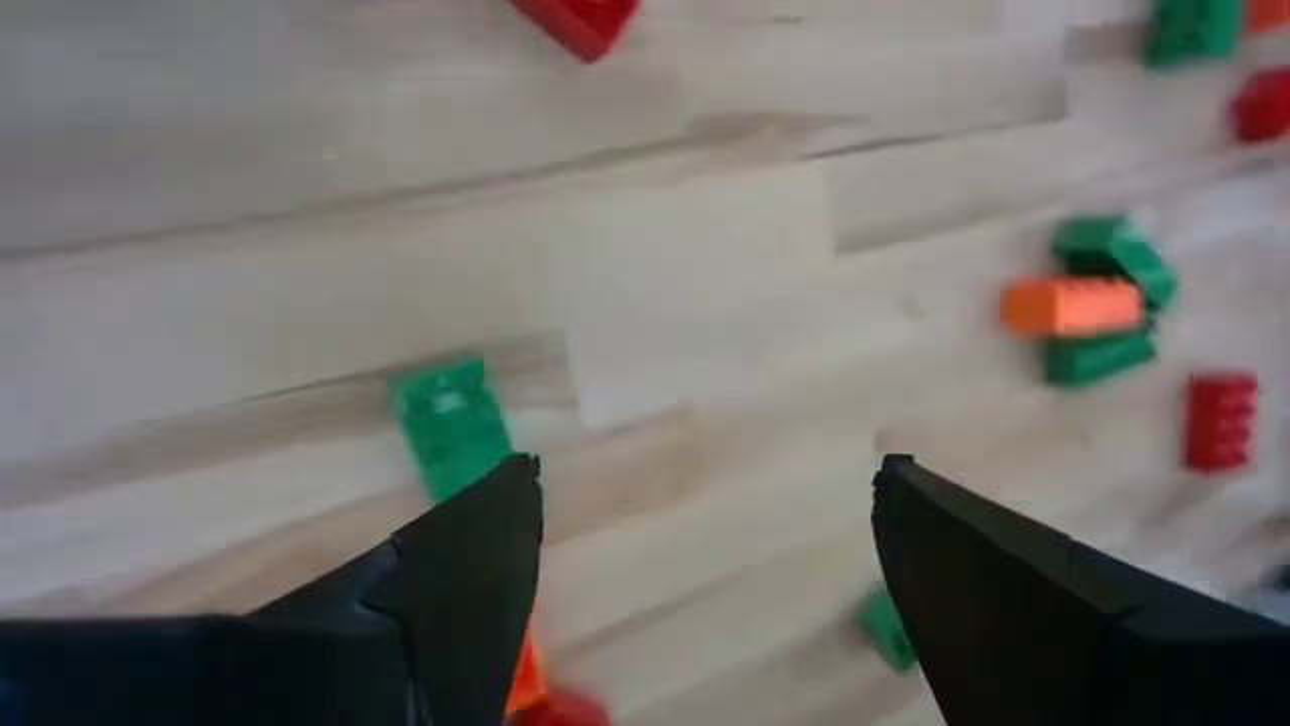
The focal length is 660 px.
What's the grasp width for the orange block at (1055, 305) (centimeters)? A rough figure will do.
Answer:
Just about 3 centimeters.
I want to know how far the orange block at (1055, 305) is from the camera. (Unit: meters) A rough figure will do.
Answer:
0.31 meters.
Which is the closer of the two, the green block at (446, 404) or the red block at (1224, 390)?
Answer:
the green block
